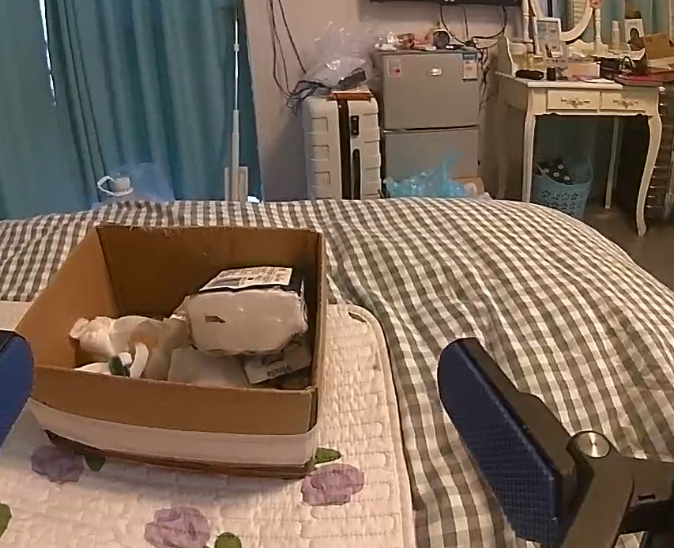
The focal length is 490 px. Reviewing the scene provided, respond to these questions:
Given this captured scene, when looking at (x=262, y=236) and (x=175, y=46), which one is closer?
(x=262, y=236)

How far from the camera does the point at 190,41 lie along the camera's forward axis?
197.5 centimetres

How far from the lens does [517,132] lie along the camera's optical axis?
1920 mm

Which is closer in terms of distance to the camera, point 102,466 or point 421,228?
point 102,466

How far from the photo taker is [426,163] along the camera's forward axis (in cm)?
188.1

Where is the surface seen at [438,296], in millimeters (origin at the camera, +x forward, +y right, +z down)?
(511, 108, 25)

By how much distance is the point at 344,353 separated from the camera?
1.510 ft

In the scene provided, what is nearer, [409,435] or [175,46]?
[409,435]

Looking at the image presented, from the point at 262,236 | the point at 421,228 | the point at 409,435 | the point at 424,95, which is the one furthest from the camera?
the point at 424,95

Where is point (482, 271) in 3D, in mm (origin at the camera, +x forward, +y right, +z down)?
(532, 164, 1)

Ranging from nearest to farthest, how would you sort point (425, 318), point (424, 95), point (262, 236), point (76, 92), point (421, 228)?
1. point (262, 236)
2. point (425, 318)
3. point (421, 228)
4. point (424, 95)
5. point (76, 92)

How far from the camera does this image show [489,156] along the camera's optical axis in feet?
6.89

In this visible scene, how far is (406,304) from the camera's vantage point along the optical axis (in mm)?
513

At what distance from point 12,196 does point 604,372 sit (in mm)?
1931

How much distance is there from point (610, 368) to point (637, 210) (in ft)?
6.79

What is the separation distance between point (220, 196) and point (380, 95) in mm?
966

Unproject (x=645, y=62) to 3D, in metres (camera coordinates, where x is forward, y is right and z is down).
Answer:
(1.733, 1.456, -0.846)

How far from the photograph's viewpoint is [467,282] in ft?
1.68

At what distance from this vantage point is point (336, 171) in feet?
6.09

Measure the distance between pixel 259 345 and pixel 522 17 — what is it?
7.163 feet

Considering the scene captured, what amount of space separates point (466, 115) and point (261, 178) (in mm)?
1015

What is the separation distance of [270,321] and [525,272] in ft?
1.02

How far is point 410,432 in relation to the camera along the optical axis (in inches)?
14.89
